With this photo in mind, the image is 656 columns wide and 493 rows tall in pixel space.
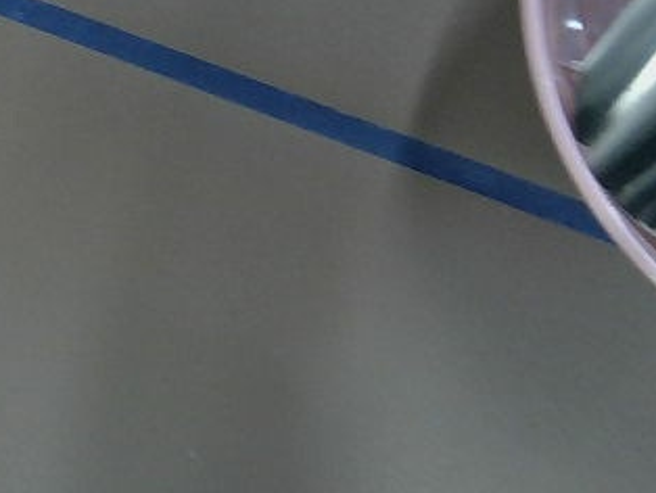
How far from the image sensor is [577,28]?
0.269 meters

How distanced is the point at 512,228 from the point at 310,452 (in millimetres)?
104

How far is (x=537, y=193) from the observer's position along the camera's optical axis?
0.330 meters

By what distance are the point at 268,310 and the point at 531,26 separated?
0.146 meters

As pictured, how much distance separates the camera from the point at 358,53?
1.074ft

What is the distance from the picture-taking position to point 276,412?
0.340 metres

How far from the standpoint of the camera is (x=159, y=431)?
342 millimetres

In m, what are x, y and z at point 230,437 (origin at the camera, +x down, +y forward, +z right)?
(0.067, 0.342, -0.034)

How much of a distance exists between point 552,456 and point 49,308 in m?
0.181

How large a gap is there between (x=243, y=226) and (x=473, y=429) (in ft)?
0.342

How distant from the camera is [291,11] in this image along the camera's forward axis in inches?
12.87

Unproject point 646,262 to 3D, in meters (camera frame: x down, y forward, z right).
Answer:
(0.003, 0.237, 0.075)

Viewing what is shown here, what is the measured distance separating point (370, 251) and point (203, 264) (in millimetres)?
58

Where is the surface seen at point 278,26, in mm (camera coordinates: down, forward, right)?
(-76, 327, -17)

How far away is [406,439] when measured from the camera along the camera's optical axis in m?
0.340

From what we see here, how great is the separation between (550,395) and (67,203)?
17.9 centimetres

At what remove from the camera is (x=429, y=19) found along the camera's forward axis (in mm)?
326

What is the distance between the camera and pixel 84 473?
0.345m
